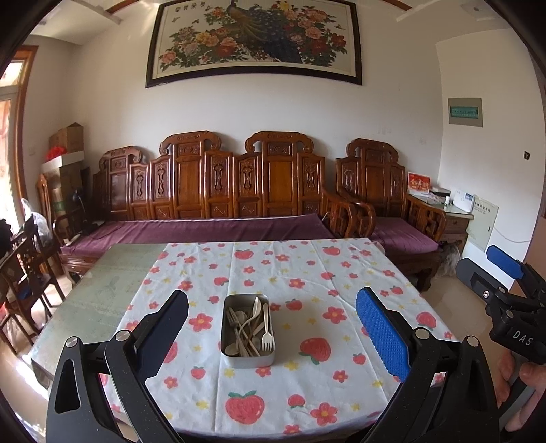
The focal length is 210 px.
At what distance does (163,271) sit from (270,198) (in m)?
1.019

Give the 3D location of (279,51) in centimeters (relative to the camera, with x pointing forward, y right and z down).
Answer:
(119.3, 5.2, -141.2)

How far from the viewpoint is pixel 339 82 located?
1.335 m

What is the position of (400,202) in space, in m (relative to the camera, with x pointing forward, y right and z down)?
(1.627, 1.154, -0.261)

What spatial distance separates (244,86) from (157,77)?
76.4 cm

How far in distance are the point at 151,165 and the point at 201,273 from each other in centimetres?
124.0

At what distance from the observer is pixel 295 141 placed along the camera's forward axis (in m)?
1.489

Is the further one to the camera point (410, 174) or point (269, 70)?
point (410, 174)

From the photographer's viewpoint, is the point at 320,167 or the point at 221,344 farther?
the point at 320,167

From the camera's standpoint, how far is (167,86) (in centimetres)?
124.6

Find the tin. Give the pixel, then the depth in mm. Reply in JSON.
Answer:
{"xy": [248, 330], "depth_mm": 509}

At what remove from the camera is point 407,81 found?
1.300 metres

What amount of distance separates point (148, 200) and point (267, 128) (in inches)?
43.79

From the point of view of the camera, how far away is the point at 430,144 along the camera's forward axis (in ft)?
5.079

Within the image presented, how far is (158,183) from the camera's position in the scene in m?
1.486

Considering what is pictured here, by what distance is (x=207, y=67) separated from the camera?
3.972 feet

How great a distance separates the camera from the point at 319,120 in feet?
4.818
